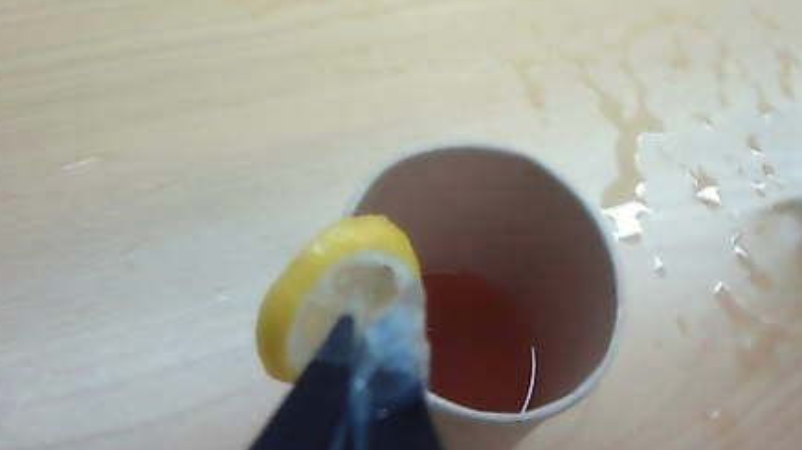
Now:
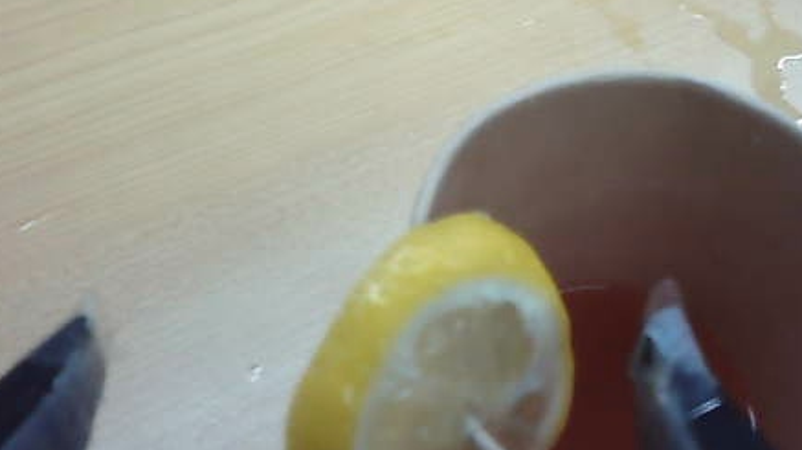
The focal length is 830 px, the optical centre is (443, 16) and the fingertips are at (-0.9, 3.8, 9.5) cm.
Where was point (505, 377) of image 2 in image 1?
[378, 303]
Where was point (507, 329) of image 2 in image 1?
[384, 279]
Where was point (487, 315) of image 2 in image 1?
[374, 270]
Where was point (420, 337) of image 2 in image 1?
[337, 274]
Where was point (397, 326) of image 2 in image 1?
[326, 266]
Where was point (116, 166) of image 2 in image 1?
[143, 132]
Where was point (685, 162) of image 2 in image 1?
[517, 207]
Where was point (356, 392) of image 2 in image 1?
[299, 296]
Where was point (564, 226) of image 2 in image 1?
[441, 230]
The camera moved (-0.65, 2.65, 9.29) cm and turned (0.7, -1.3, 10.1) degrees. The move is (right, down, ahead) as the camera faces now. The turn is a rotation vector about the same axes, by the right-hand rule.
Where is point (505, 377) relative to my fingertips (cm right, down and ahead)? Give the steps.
Same point in image 1: (378, 303)
Lens distortion: small
Without the rotation = (378, 303) rotated by (-0.7, 1.3, -10.1) degrees = (449, 319)
Shift in y = 319 − 377 = -58 px
Pixels from centre = 319 − 16 = 303 px
Depth = (focal length × move down − pixels from centre × move ahead) ÷ shift = (830 × 2.65 − 303 × 9.29) ÷ (-58) = (2199.5 − 2814.87) ÷ (-58) = -615.37 ÷ (-58) = 10.6 cm
Right of the camera = (x − centre x) × depth ÷ focal length = (505 − 443) × 10.6 ÷ 830 = 0.8 cm
Down from the camera = (y − centre y) × depth ÷ focal length = (377 − 16) × 10.6 ÷ 830 = 4.6 cm
Offset = (right, down, depth) − fingertips = (0.8, 4.6, 10.6) − (-0.9, 3.8, 9.5) = (1.7, 0.8, 1.1) cm
Between the fingers? maybe
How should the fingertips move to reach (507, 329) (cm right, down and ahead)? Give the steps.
Same point in image 1: (384, 279)
Lens distortion: small
Without the rotation = (384, 279) rotated by (-0.7, 1.3, -10.1) degrees = (451, 295)
Shift in x = 451 − 507 = -56 px
Pixels from centre = 451 − 443 = 8 px
Depth = (focal length × move right − pixels from centre × move ahead) ÷ shift = (830 × (-0.65) − 8 × 9.29) ÷ (-56) = (-539.5 − 74.32) ÷ (-56) = -613.82 ÷ (-56) = 11.0 cm
Right of the camera = (x − centre x) × depth ÷ focal length = (507 − 443) × 11.0 ÷ 830 = 0.8 cm
Down from the camera = (y − centre y) × depth ÷ focal length = (329 − 16) × 11.0 ÷ 830 = 4.1 cm
Offset = (right, down, depth) − fingertips = (0.8, 4.1, 11.0) − (-0.9, 3.8, 9.5) = (1.7, 0.3, 1.5) cm
Between the fingers? maybe
